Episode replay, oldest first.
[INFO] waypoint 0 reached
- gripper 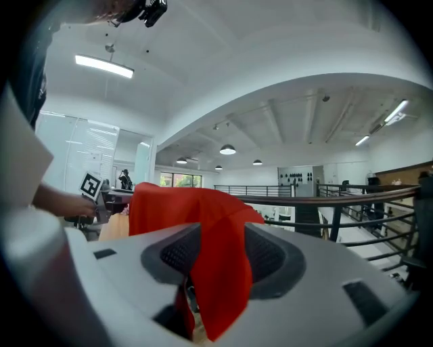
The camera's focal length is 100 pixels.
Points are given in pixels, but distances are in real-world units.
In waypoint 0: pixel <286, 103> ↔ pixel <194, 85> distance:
3.16 meters
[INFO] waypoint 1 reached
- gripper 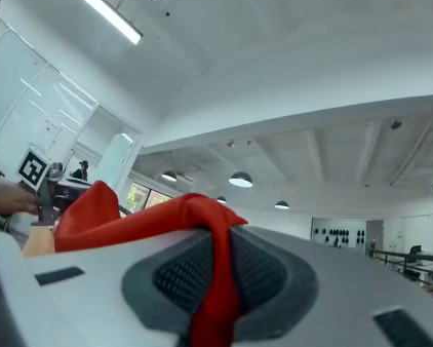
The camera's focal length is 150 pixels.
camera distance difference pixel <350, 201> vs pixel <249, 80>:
3.50 meters
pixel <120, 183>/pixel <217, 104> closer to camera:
pixel <217, 104>
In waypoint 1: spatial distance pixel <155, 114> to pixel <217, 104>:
1.79 meters
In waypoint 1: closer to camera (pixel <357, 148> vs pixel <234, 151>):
pixel <357, 148>
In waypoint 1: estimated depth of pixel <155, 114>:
3.12 meters
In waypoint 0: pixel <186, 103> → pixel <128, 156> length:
2.10 meters
